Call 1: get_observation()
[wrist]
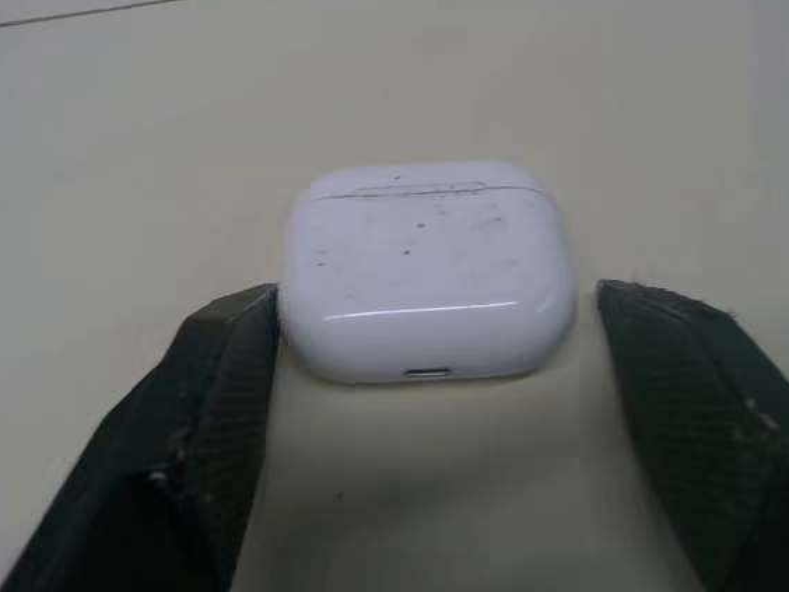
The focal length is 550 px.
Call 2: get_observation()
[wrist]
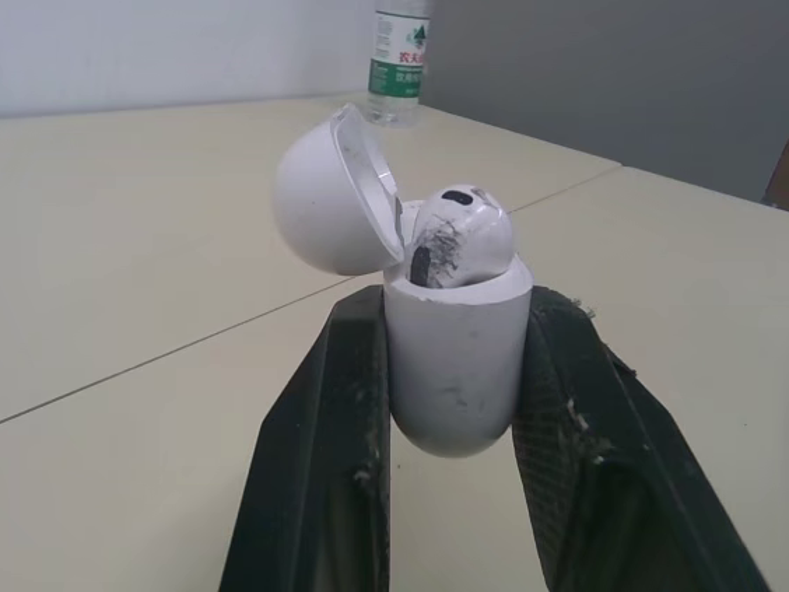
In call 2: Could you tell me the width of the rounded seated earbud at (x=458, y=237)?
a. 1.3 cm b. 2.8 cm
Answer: a. 1.3 cm
